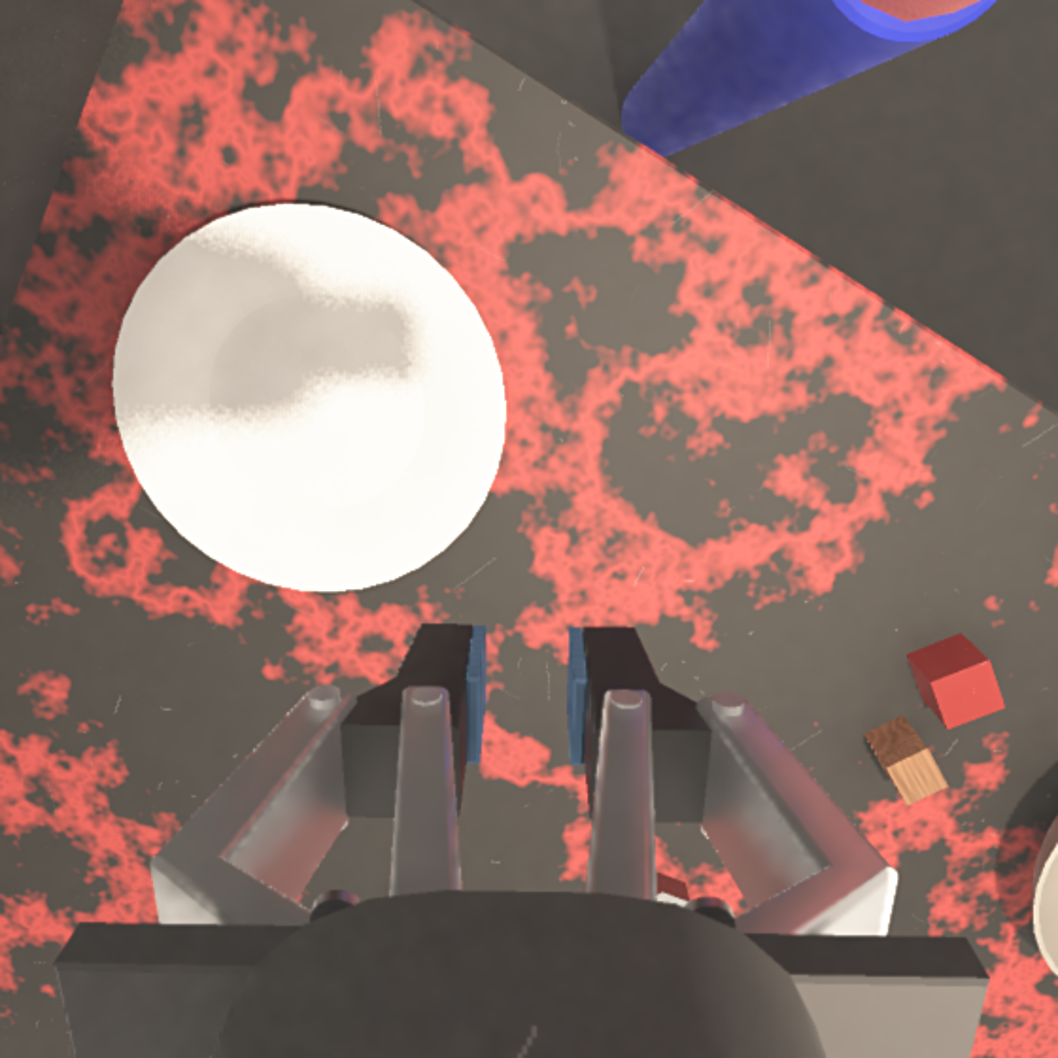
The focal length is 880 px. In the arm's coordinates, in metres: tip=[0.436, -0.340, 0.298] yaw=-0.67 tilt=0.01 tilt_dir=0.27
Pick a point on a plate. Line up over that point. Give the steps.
Plate: pixel (308, 397)
Spot straight below the gripper: (527, 386)
Gap right in the image: about -0.106 m
Gap up in the image: about -0.006 m
Image right, in the arm's axes = (cos(yaw), sin(yaw)) = (cos(-0.67), sin(-0.67)) = (0.784, -0.621)
Image up, in the arm's axes = (-sin(yaw), cos(yaw)) = (0.621, 0.784)
Move = gap right * image right + gap up * image up = -0.106 * (0.784, -0.621) + (-0.006) * (0.621, 0.784) = (-0.087, 0.061) m
Target = tip + move = (0.436, -0.340) + (-0.087, 0.061) = (0.349, -0.279) m
Distance to move = sqrt((-0.087)^2 + 0.061^2) = 0.106 m
Lined up already (within 0.02 m)? 0.106 >= 0.02, so no
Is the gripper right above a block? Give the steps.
Block: pixel (905, 760)
Spot straight below the gripper: (527, 386)
Gap right in the image: about 0.202 m
Gap up in the image: about -0.190 m
Image right, in the arm's axes = (cos(yaw), sin(yaw)) = (cos(-0.67), sin(-0.67)) = (0.784, -0.621)
Image up, in the arm's axes = (-sin(yaw), cos(yaw)) = (0.621, 0.784)
Move = gap right * image right + gap up * image up = 0.202 * (0.784, -0.621) + (-0.190) * (0.621, 0.784) = (0.040, -0.274) m
Target = tip + move = (0.436, -0.340) + (0.040, -0.274) = (0.476, -0.614) m
Distance to move = sqrt(0.040^2 + (-0.274)^2) = 0.277 m
Lined up (within 0.02 m)? 0.277 >= 0.02, so no
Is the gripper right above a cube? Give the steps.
Cube: pixel (955, 681)
Spot straight below the gripper: (527, 386)
Gap right in the image: about 0.220 m
Gap up in the image: about -0.144 m
Image right, in the arm's axes = (cos(yaw), sin(yaw)) = (cos(-0.67), sin(-0.67)) = (0.784, -0.621)
Image up, in the arm's axes = (-sin(yaw), cos(yaw)) = (0.621, 0.784)
Move = gap right * image right + gap up * image up = 0.220 * (0.784, -0.621) + (-0.144) * (0.621, 0.784) = (0.083, -0.250) m
Target = tip + move = (0.436, -0.340) + (0.083, -0.250) = (0.519, -0.590) m
Distance to move = sqrt(0.083^2 + (-0.250)^2) = 0.263 m
Lined up (within 0.02 m)? 0.263 >= 0.02, so no
